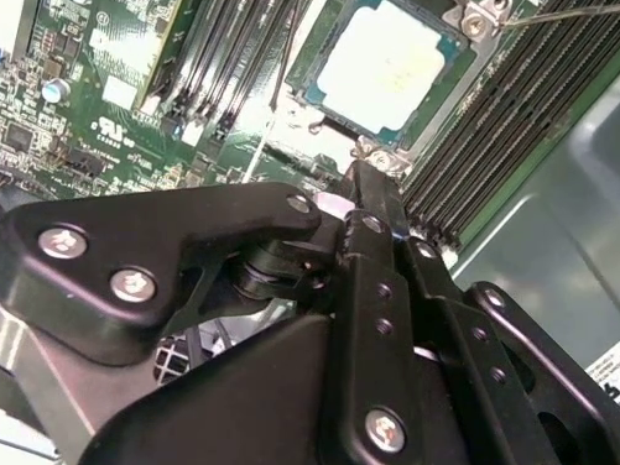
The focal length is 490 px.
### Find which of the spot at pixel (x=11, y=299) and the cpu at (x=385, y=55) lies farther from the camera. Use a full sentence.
Of the spot at pixel (x=11, y=299) and the cpu at (x=385, y=55), the one farther from the camera is the cpu at (x=385, y=55).

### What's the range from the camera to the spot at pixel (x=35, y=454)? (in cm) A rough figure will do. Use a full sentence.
In camera coordinates, the spot at pixel (x=35, y=454) has a depth of 24 cm.

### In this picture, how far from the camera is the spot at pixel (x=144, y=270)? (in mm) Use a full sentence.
In camera coordinates, the spot at pixel (x=144, y=270) has a depth of 74 mm.

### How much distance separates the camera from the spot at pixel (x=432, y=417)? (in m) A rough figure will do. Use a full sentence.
From the viewpoint of this photo, the spot at pixel (x=432, y=417) is 0.08 m away.

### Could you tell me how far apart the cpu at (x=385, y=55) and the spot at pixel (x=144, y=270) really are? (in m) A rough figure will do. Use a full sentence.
The distance of the cpu at (x=385, y=55) from the spot at pixel (x=144, y=270) is about 0.16 m.

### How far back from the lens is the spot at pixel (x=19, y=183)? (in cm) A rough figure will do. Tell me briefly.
The spot at pixel (x=19, y=183) sits 25 cm from the camera.

